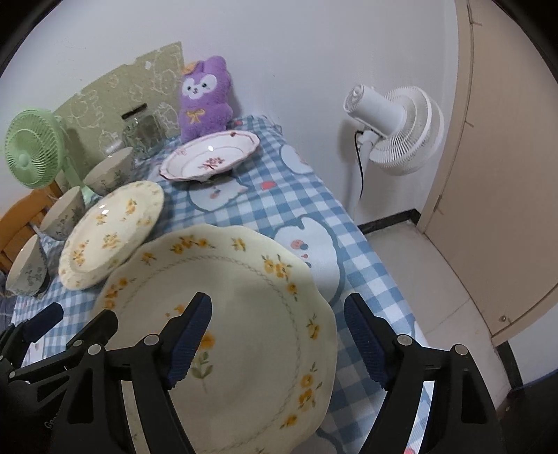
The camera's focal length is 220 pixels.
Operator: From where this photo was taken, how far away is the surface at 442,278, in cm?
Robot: 90.1 centimeters
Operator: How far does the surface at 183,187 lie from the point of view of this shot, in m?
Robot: 0.321 meters
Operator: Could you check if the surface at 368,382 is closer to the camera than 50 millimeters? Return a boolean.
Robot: False
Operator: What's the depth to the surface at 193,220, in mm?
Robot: 255 millimeters
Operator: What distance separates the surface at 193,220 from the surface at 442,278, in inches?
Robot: 48.0 inches
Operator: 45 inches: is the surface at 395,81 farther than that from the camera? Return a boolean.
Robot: False
